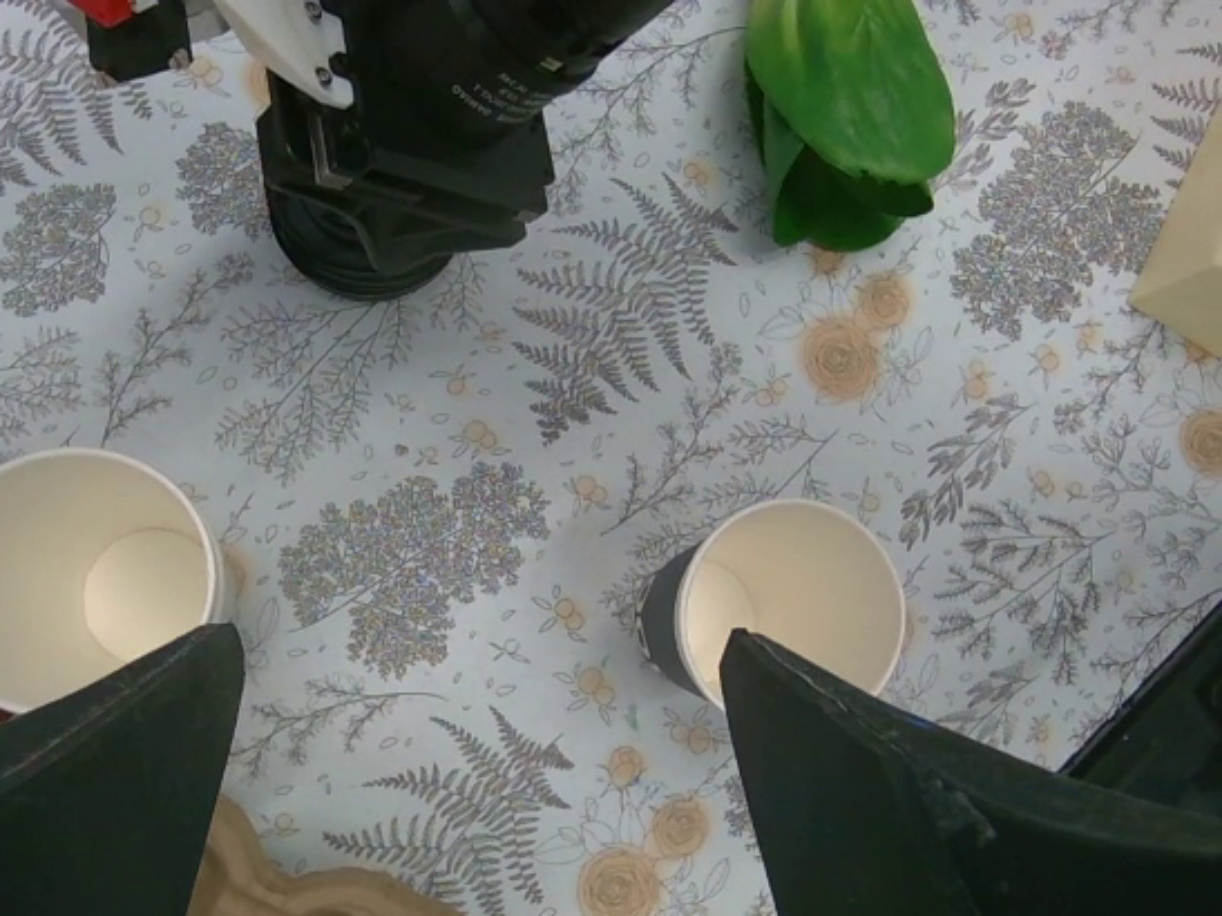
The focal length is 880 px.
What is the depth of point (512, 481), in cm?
42.8
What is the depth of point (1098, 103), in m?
0.491
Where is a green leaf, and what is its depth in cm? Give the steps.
Position in the image: (852, 72)
Edge pixels: (762, 91), (948, 91)
Span in pixels = 948 - 762 = 186 px
Physical span ~ 8.8 cm
Distance = focal length * physical span / span in pixels = 880 * 8.8 / 186 = 41.6 cm
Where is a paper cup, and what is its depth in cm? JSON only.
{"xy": [72, 559], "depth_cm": 35.5}
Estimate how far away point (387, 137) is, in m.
0.250
